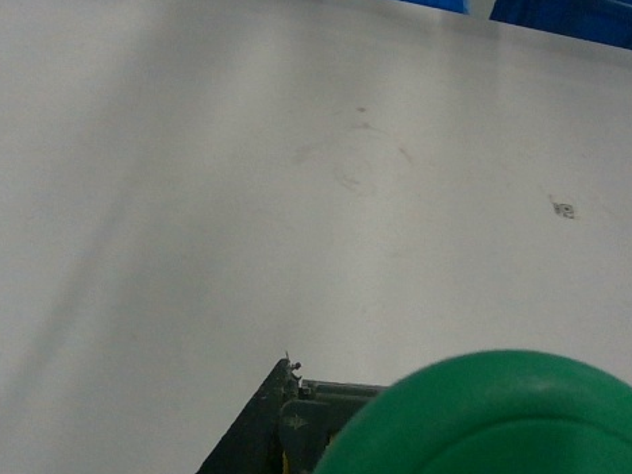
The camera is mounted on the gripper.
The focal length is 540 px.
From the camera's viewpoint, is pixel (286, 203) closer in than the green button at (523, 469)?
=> No.
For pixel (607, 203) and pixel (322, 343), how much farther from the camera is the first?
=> About 4.2 inches.
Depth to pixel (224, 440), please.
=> About 2.9 inches.
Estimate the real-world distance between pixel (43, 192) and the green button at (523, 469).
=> About 12.7 inches.
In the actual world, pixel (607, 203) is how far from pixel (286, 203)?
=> About 9.0 inches.
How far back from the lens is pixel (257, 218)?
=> About 12.9 inches.
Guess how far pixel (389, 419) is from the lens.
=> About 2.4 inches.
